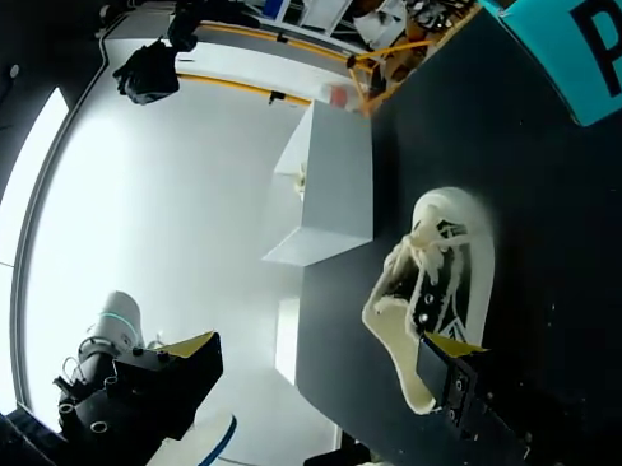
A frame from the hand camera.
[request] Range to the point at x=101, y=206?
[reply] Approximately 129.2 cm.
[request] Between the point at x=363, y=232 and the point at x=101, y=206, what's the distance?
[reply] Approximately 162.6 cm.
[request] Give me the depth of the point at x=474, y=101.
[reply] Approximately 28.0 cm.
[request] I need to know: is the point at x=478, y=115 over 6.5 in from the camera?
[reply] Yes.
